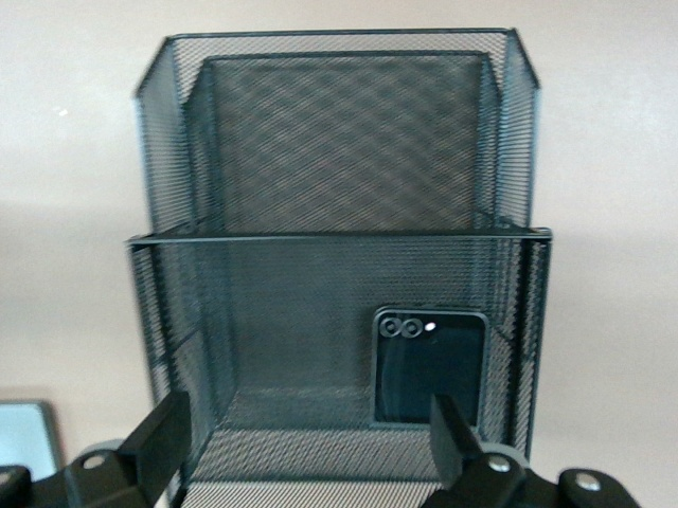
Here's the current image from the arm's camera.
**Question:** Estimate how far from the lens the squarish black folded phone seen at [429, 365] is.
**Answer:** 26.5 cm.

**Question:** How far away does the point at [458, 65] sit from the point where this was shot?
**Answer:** It's about 35.2 cm away.

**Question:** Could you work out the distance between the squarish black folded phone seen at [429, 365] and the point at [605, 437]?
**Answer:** Somewhere around 30.4 cm.

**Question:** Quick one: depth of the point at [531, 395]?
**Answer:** About 26.0 cm.

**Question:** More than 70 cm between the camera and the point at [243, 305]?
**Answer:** No.

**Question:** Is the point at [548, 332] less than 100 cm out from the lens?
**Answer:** Yes.

